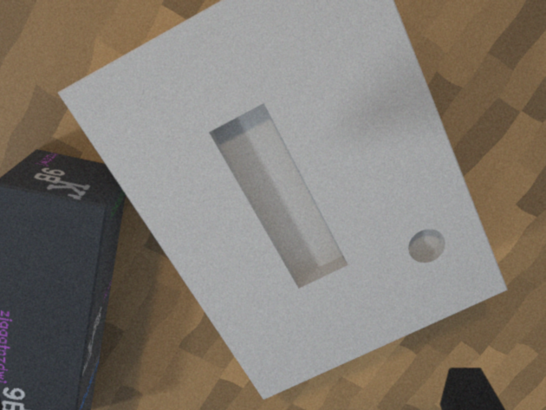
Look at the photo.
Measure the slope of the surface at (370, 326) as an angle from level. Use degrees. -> About 0°.
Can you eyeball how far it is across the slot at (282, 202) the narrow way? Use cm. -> About 2.0 cm.
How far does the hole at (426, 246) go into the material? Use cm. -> About 0.6 cm.
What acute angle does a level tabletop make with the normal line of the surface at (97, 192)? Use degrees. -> About 0°.
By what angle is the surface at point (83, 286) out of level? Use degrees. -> About 0°.
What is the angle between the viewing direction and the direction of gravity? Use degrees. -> About 22°.
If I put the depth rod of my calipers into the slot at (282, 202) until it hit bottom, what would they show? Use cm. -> About 0.8 cm.
